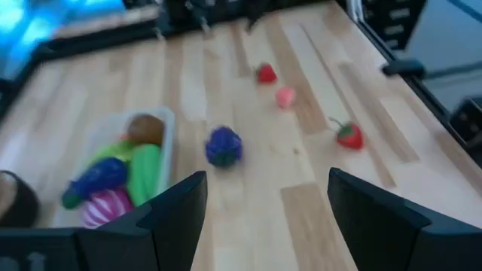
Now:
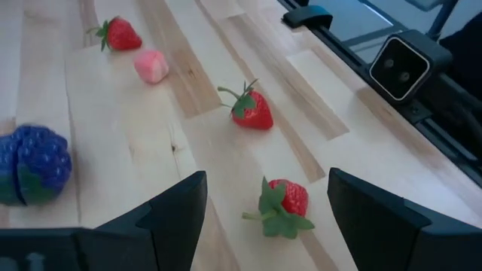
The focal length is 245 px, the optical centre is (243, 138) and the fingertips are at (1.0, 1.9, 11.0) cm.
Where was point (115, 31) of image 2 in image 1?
[264, 72]
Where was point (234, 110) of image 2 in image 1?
[339, 134]
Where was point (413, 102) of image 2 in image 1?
out of view
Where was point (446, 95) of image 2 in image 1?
out of view
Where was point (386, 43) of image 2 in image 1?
[463, 100]
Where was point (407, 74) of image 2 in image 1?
[475, 126]
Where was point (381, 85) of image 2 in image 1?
[456, 132]
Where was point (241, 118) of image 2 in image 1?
[341, 140]
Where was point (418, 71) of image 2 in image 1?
out of view
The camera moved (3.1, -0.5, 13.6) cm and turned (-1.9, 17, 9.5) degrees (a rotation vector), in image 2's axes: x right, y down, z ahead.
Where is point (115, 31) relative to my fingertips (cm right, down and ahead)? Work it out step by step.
Match in image 1: (264, 72)
Lens distortion: small
Corrected for the turn = (264, 72) rotated by (1.9, -17, -9.5) degrees = (178, 65)
Shift in x = 178 - 115 = 63 px
Pixels from centre = 178 - 243 = -65 px
Depth = (focal length * move right - pixels from centre * move ahead) / shift = (245 * 3.1 - (-65) * 13.6) / 63 = (759.5 - (-884)) / 63 = 1643.5 / 63 = 26.1 cm
Right of the camera ≈ -13.8 cm
Down from the camera ≈ -11.5 cm
Offset = (right, down, depth) - fingertips = (-13.8, -11.5, 26.1) - (1.0, 1.9, 11.0) = (-14.8, -13.4, 15.1) cm
If I closed now, would that point be between the fingertips? no
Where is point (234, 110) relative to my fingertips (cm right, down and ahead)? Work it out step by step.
Match in image 1: (339, 134)
Lens distortion: small
Corrected for the turn = (339, 134) rotated by (1.9, -17, -9.5) degrees = (260, 117)
Shift in x = 260 - 234 = 26 px
Pixels from centre = 260 - 243 = 17 px
Depth = (focal length * move right - pixels from centre * move ahead) / shift = (245 * 3.1 - 17 * 13.6) / 26 = (759.5 - 231.2) / 26 = 528.3 / 26 = 20.3 cm
Right of the camera = (x - centre x) * depth / focal length = (234 - 243) * 20.3 / 245 = -0.7 cm
Down from the camera = (y - centre y) * depth / focal length = (110 - 138) * 20.3 / 245 = -2.3 cm
Offset = (right, down, depth) - fingertips = (-0.7, -2.3, 20.3) - (1.0, 1.9, 11.0) = (-1.7, -4.2, 9.3) cm
If I closed now, would that point be between the fingertips? no
